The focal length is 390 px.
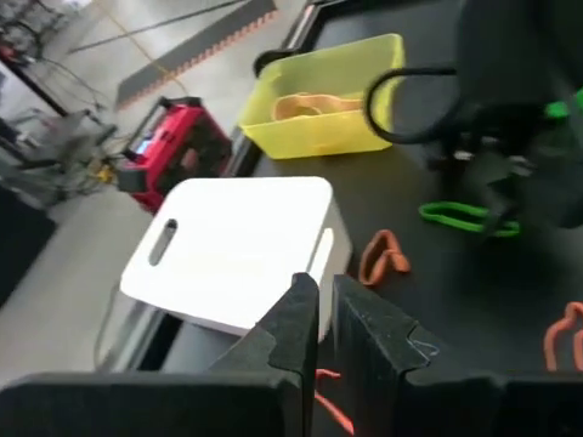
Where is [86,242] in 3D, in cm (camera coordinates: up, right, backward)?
(-13.1, -113.1, -215.3)

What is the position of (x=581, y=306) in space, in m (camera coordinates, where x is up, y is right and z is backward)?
(-0.061, 0.202, -0.272)

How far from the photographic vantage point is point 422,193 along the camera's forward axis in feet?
1.272

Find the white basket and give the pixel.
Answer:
(237, 249)

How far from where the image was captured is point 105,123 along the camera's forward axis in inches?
117.45

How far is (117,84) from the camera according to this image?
11.013 ft

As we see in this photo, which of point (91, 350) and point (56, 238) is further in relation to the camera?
point (56, 238)

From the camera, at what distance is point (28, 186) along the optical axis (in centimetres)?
248.6

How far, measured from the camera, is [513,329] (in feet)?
0.934

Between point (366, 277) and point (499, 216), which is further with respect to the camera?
point (366, 277)

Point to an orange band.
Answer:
[383,255]

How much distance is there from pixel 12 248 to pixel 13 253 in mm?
29

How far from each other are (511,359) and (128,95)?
3.370 m

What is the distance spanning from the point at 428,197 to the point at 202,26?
11.152 feet

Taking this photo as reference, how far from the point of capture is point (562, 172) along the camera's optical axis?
0.745 ft

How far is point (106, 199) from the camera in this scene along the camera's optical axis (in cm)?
231.8

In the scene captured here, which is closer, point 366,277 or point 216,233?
point 366,277

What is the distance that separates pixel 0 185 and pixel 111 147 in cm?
75.0

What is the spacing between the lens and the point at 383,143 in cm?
43.4
